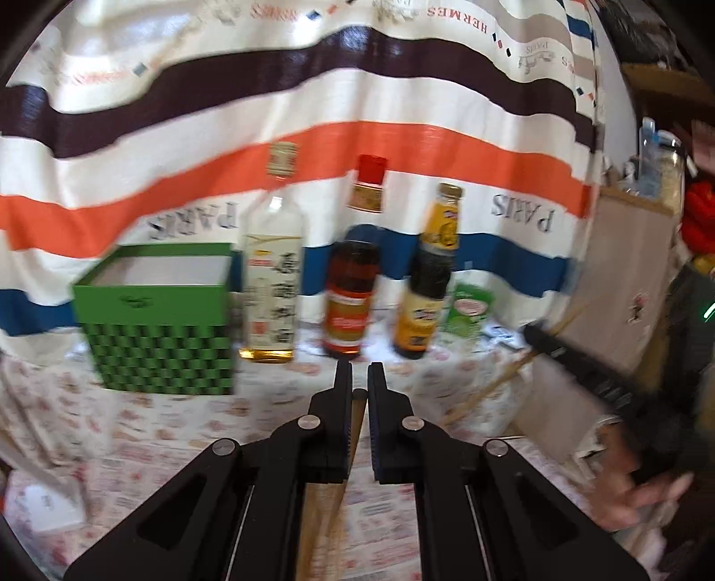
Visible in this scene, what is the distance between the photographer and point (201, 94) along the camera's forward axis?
0.592 ft

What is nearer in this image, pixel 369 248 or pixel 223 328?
pixel 223 328

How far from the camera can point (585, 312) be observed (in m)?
0.35

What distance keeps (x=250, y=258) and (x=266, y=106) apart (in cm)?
18.8

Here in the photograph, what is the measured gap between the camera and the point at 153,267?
0.27 meters

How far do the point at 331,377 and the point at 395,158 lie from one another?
282 mm

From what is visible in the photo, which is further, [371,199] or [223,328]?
[371,199]

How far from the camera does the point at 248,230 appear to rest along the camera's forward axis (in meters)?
0.26

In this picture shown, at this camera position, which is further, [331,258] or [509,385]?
[509,385]

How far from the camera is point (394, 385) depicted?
370mm

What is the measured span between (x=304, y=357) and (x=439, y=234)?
23.1cm

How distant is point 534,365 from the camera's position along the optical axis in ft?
1.49

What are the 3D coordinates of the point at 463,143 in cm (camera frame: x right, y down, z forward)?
(13.8, -19.9, 29.3)

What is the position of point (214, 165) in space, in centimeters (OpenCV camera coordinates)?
(-16.7, -15.6, 26.5)

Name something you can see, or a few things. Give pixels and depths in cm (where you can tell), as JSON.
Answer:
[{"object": "wooden chopstick", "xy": [356, 411]}, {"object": "open green checked box", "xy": [157, 322], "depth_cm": 20.1}]

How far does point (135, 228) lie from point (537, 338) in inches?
17.12

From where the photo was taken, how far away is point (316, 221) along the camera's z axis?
0.30 metres

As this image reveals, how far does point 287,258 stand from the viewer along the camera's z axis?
0.27m
